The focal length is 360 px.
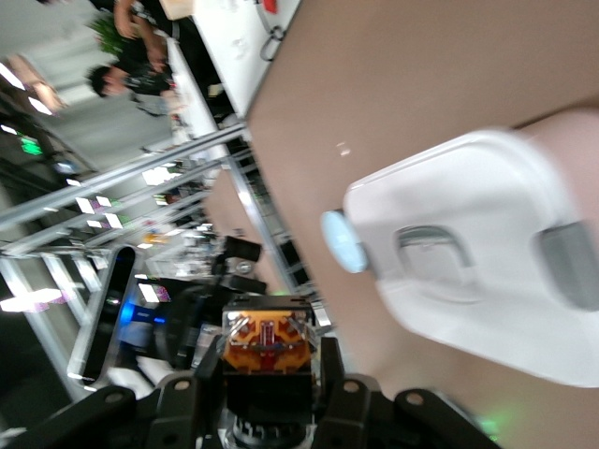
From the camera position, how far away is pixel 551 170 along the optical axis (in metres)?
0.27

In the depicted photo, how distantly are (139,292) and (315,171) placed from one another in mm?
748

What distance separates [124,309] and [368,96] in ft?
1.75

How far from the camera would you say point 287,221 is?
144.9 cm

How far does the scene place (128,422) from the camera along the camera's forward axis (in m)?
0.10

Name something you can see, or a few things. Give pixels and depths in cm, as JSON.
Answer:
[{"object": "switch", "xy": [270, 349], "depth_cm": 13.3}]

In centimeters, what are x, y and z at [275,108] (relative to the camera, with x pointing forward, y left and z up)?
(105.6, 7.7, 34.4)

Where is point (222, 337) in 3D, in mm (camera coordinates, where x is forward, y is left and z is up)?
(145, 32, -45)

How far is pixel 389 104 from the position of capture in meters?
0.60

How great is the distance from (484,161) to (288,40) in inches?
25.81

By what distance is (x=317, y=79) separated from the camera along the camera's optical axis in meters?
0.78

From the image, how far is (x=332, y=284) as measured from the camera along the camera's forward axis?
128.7 centimetres

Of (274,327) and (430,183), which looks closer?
(274,327)

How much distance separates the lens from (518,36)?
1.201 ft

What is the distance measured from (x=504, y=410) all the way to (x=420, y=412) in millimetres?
739

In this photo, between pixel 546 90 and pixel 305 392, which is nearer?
pixel 305 392

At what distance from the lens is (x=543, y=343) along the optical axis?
0.33 metres

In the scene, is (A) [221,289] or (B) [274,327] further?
(A) [221,289]
